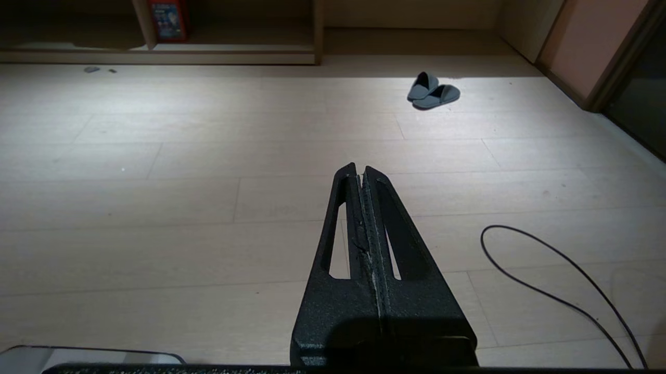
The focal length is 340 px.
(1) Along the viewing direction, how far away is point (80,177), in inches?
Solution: 41.8 in
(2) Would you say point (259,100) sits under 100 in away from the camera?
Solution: Yes
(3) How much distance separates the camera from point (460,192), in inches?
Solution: 43.1 in
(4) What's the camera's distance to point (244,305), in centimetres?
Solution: 78.9 cm
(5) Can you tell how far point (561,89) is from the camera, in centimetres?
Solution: 167.1 cm
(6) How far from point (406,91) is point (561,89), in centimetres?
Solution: 79.7 cm
